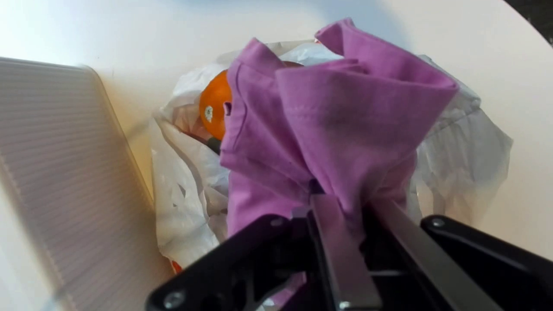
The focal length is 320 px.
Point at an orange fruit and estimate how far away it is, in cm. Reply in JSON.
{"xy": [216, 95], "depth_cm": 31.0}
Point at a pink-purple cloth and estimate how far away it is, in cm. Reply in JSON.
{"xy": [329, 121], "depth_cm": 12.3}
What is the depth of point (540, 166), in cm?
35.5
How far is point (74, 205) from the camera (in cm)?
26.2
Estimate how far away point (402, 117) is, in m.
0.121
